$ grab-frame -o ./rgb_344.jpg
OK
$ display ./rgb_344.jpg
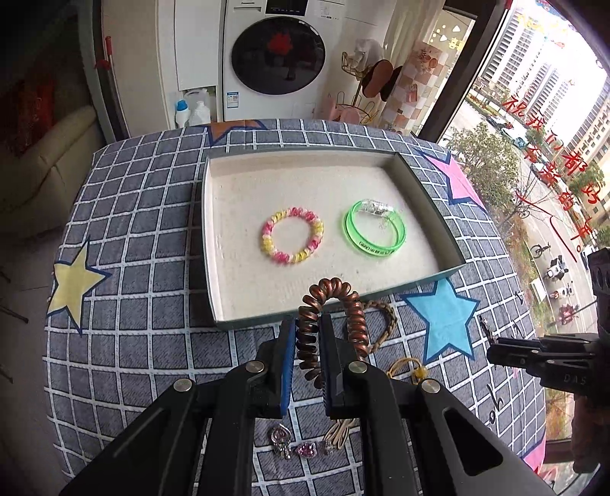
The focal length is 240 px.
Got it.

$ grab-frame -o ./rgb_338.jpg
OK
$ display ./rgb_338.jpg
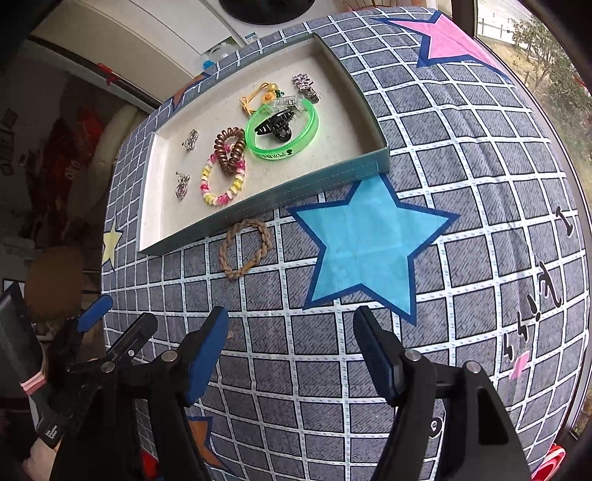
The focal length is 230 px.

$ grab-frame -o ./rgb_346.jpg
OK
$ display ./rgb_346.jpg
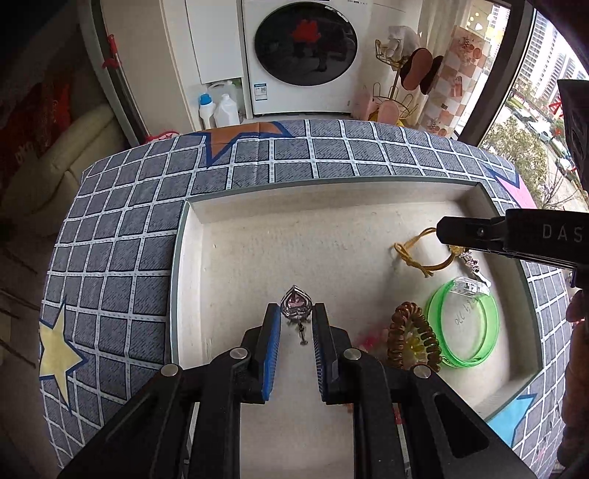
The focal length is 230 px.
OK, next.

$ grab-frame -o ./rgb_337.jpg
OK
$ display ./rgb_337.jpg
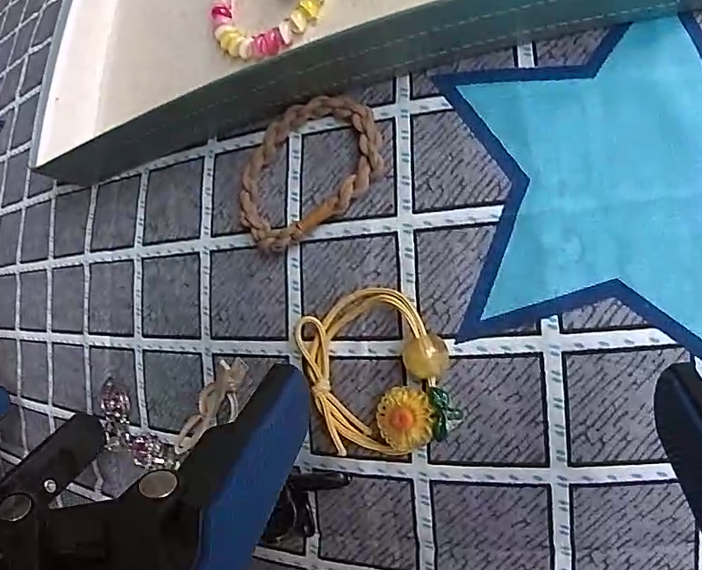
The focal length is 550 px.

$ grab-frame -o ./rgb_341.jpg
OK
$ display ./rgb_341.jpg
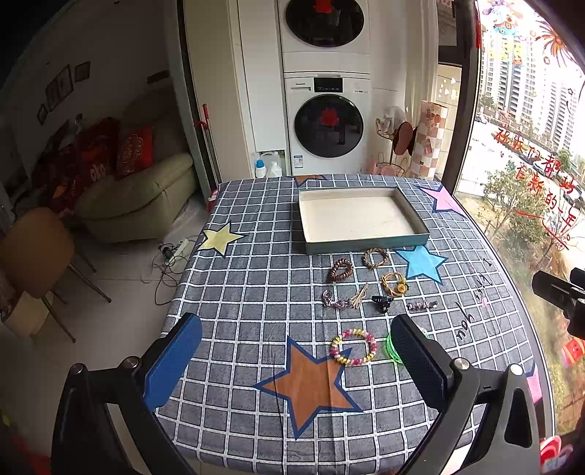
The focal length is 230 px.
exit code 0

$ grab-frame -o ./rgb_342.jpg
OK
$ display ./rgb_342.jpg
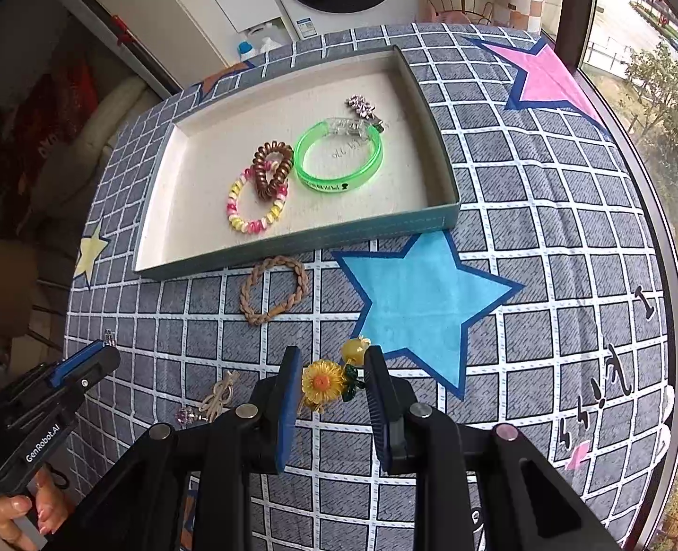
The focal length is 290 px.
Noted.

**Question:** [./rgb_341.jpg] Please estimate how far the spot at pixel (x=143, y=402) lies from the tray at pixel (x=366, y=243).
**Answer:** ~45.5 centimeters

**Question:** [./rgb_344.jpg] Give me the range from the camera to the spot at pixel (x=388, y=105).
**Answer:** The spot at pixel (x=388, y=105) sits about 89.0 centimeters away.

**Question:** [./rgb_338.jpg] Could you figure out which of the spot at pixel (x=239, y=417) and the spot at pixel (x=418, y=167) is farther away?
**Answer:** The more distant is the spot at pixel (x=239, y=417).

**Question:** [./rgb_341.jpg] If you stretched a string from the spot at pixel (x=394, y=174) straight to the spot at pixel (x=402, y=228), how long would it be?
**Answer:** About 111.7 centimeters apart.

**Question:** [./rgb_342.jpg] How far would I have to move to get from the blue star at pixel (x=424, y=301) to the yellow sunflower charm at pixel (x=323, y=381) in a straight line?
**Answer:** Somewhere around 10.1 centimeters.

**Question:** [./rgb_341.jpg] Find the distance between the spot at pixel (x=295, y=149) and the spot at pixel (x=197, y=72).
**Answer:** That's roughly 92.1 centimeters.

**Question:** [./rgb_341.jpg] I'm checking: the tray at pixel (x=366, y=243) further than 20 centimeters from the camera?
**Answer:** yes

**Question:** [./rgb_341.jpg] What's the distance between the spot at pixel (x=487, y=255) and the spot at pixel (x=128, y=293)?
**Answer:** Approximately 166.7 centimeters.

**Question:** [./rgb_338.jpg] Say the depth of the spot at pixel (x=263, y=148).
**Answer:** It's 21.3 centimeters away.

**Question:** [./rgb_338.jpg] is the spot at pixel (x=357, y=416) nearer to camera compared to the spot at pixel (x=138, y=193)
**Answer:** yes

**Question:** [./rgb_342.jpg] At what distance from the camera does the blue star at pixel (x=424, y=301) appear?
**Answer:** That's 19.1 centimeters.

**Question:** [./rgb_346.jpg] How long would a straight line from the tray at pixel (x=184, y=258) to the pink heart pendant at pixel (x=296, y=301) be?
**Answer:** About 8.5 centimeters, straight-line.

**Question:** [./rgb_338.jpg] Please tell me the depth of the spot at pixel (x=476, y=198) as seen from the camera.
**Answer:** I'd say 12.9 centimeters.

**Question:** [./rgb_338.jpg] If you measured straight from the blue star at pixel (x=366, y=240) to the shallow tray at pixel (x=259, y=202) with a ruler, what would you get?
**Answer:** Straight line: 8.9 centimeters.

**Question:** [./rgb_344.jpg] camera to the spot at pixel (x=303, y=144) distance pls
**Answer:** Approximately 35.0 centimeters.

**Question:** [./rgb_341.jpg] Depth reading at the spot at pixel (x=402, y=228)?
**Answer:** Its depth is about 51.0 centimeters.

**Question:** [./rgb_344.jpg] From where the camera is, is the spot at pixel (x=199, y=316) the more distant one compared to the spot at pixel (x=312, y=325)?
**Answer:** yes

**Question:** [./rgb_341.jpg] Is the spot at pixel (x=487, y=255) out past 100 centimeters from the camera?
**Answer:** no

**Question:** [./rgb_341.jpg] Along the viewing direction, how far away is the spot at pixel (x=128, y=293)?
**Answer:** It's 108.4 centimeters away.

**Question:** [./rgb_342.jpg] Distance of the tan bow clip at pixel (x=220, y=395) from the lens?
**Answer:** That's 20.7 centimeters.

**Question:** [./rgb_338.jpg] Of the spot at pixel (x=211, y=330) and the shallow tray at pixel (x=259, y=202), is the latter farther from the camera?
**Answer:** yes

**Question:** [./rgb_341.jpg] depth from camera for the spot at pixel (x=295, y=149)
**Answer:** 158.1 centimeters or so.

